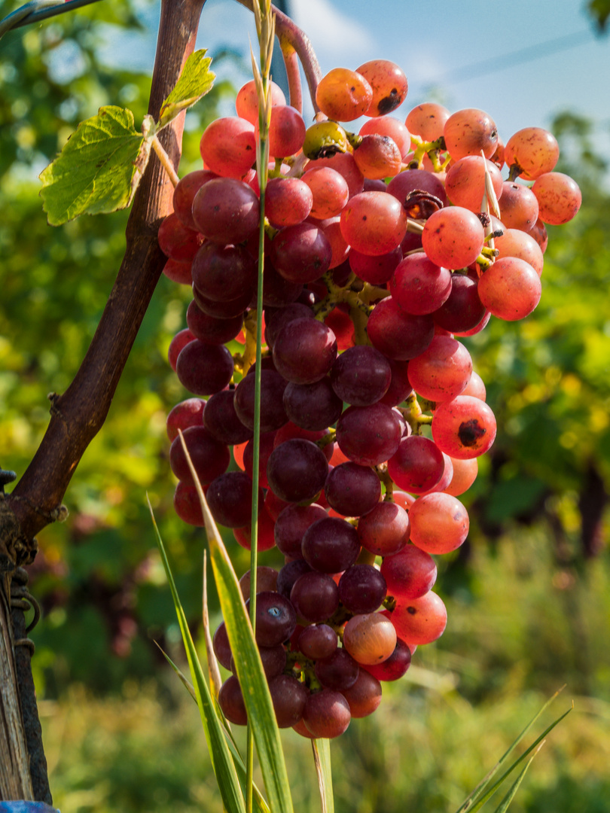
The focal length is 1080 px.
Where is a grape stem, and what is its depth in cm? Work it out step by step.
Location: (165, 161)
Opposite edges: (153, 135), (176, 185)
Apparent span = √((176 − 153)² + (185 − 135)²) = 55 px
Physical span ≈ 1.5 cm
Distance = focal length × physical span / apparent span = 1080 × 1.5 / 55 = 29.5 cm
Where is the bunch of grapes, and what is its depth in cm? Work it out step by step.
Location: (349, 363)
Opposite edges: (305, 733), (383, 60)
Apparent span = √((383 − 305)² + (733 − 60)²) = 678 px
Physical span ≈ 18.4 cm
Distance = focal length × physical span / apparent span = 1080 × 18.4 / 678 = 29.3 cm
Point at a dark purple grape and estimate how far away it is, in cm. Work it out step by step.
Location: (398, 331)
Opposite edges: (368, 317), (428, 344)
Apparent span = √((428 − 368)² + (344 − 317)²) = 66 px
Physical span ≈ 1.7 cm
Distance = focal length × physical span / apparent span = 1080 × 1.7 / 66 = 27.8 cm
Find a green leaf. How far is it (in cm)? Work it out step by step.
Location: (95, 168)
Opposite edges: (49, 223), (132, 114)
Apparent span = √((132 − 49)² + (223 − 114)²) = 137 px
Physical span ≈ 3.9 cm
Distance = focal length × physical span / apparent span = 1080 × 3.9 / 137 = 30.7 cm
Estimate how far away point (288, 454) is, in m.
0.297
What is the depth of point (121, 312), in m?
0.295
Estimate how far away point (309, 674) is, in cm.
29.7
